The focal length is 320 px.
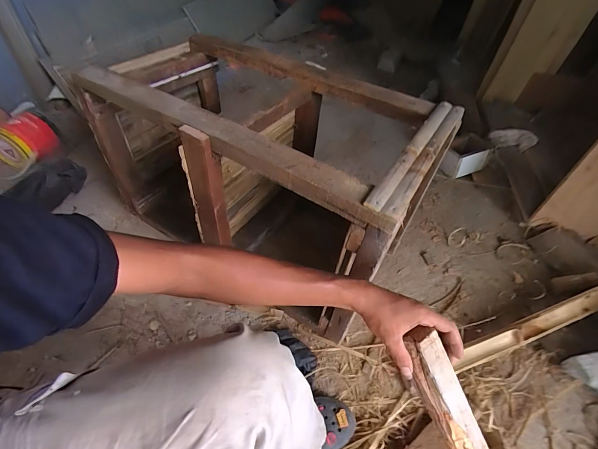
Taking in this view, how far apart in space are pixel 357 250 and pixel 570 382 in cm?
67.4

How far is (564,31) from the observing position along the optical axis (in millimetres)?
1395

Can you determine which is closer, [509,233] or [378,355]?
[378,355]

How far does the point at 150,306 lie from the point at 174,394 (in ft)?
2.13

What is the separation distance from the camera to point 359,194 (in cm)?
49.2

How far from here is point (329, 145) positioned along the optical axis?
4.967 ft

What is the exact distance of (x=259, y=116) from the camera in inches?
26.57

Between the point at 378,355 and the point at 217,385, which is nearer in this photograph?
the point at 217,385

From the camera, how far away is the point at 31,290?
0.25 meters

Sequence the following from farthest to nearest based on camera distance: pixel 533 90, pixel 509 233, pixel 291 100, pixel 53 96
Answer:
pixel 533 90, pixel 53 96, pixel 509 233, pixel 291 100

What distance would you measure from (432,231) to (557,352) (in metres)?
0.45

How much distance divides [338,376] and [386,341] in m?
0.38

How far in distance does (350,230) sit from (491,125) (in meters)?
1.44

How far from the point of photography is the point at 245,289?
16.48 inches

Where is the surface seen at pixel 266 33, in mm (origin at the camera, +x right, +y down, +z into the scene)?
(-250, -1465, 2449)

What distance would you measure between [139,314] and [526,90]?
1908 millimetres

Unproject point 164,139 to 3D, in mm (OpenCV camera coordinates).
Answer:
(-404, -255, 958)

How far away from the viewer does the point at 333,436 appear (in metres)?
0.64

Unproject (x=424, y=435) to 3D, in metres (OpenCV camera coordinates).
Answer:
(0.257, 0.431, 0.654)

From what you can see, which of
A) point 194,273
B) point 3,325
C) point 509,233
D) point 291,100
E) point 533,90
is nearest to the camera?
point 3,325

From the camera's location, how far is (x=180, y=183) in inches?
43.06

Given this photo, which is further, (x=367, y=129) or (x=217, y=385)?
(x=367, y=129)

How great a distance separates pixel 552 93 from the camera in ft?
4.97
